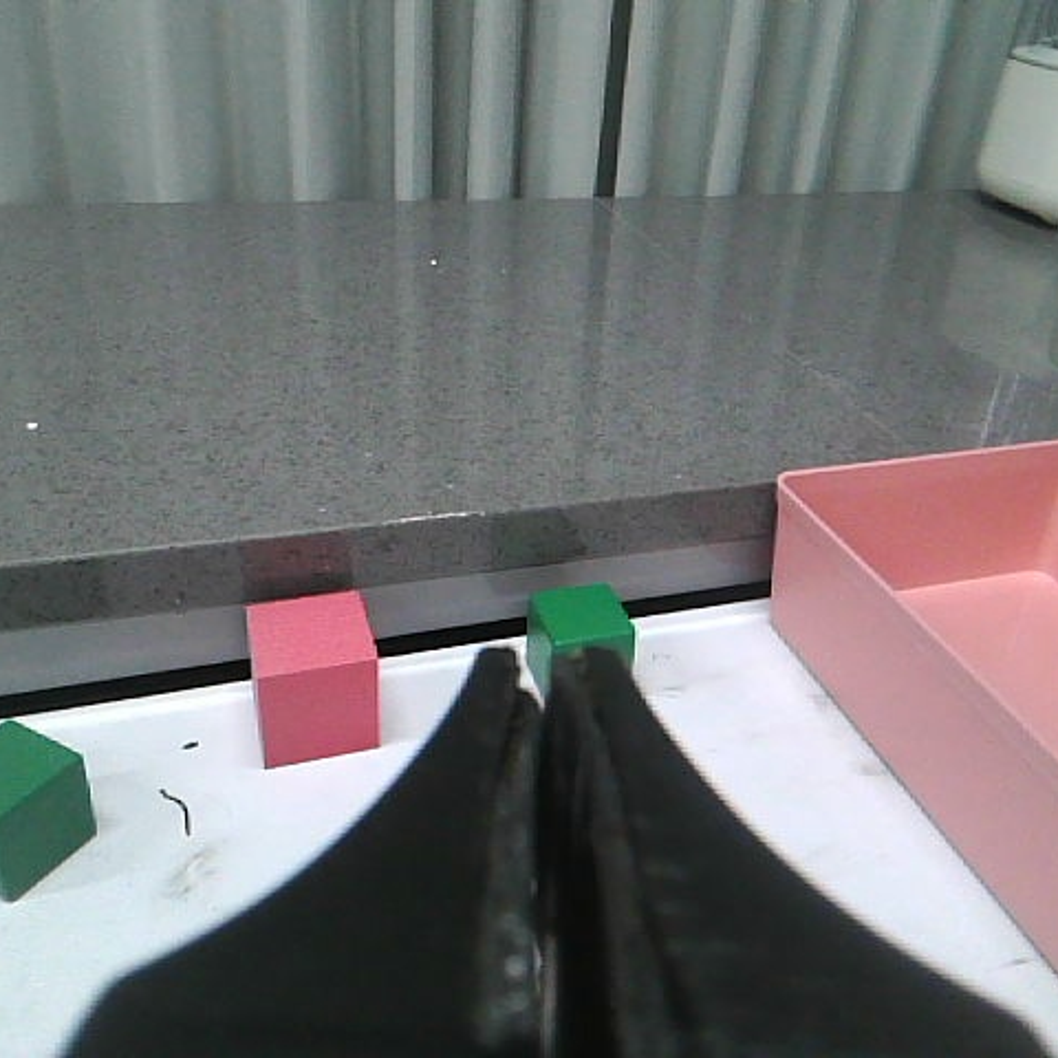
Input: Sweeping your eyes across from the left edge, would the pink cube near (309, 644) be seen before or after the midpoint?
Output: Before
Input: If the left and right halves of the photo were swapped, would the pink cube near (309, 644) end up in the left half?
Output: No
